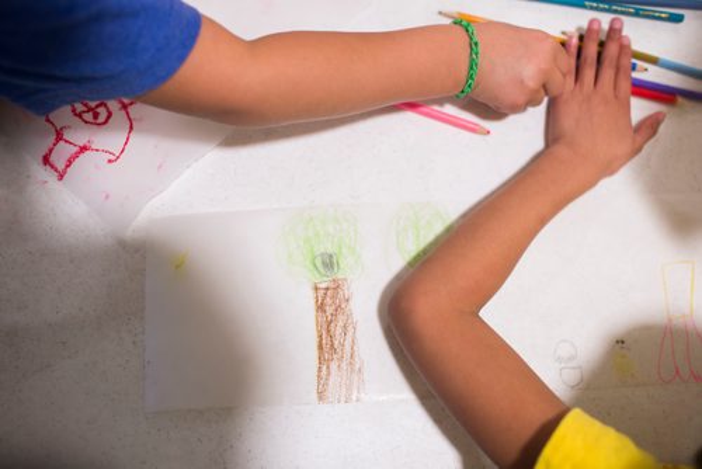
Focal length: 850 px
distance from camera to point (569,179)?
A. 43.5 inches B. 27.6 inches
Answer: B
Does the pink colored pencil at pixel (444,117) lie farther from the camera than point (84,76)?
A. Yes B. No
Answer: A
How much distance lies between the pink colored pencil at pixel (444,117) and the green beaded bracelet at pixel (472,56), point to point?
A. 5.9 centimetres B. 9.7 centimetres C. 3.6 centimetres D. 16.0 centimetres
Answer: A
